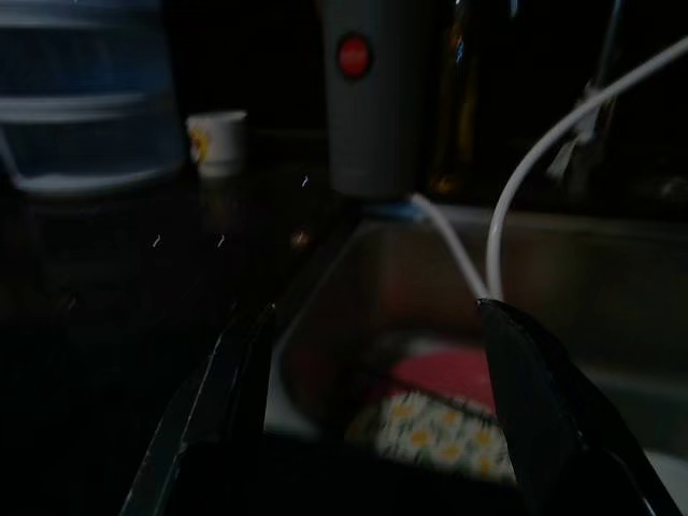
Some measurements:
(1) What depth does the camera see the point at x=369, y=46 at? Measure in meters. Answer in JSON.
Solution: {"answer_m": 0.45}
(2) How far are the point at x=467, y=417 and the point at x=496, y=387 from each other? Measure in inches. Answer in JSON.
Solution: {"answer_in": 16}
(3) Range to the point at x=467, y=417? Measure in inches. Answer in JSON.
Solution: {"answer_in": 18}
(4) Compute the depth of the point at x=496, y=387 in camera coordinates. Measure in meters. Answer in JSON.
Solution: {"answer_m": 0.10}
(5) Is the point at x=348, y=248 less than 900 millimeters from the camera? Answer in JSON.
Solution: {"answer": true}
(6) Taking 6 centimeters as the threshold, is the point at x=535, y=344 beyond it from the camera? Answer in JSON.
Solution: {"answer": true}
